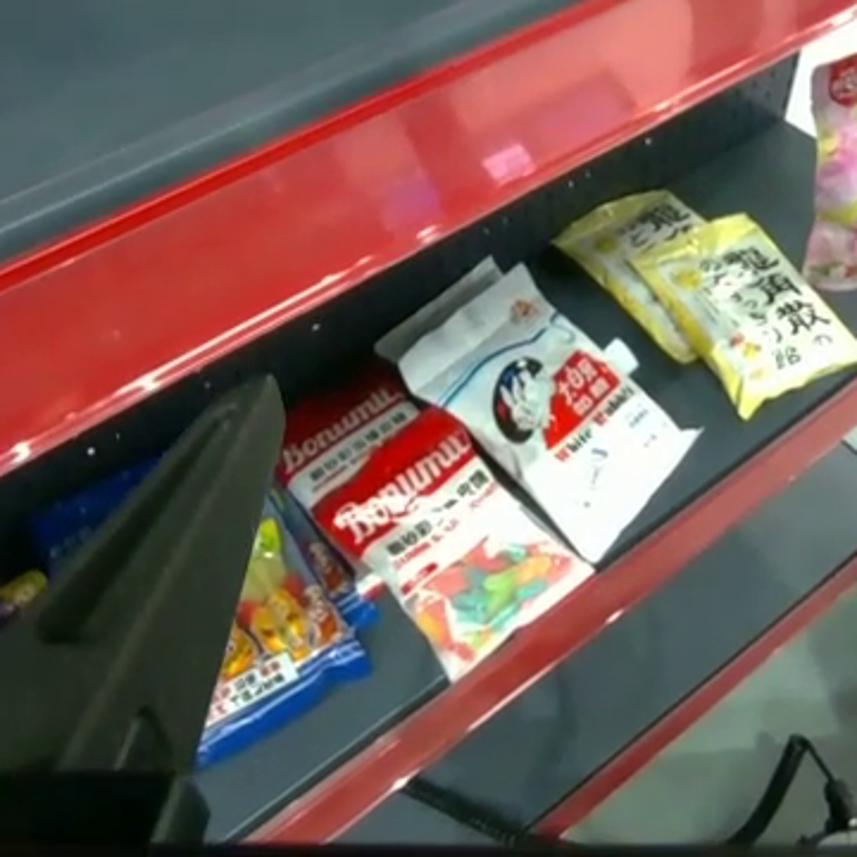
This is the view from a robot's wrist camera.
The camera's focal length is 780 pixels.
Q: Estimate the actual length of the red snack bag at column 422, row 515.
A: about 16.6 cm
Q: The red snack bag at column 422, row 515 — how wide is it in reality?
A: about 10.4 cm
